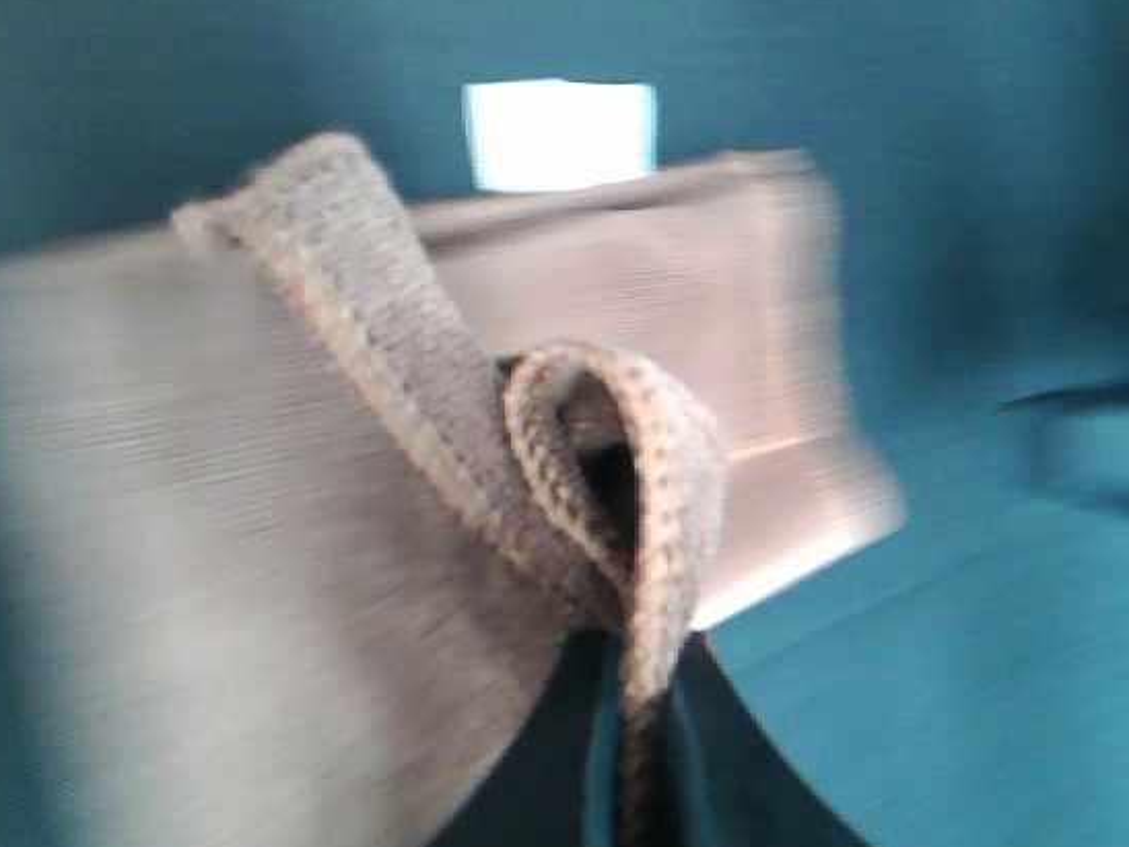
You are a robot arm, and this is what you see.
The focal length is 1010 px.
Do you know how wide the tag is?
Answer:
Approx. 1.0 in.
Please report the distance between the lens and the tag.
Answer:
Approx. 9.7 in.
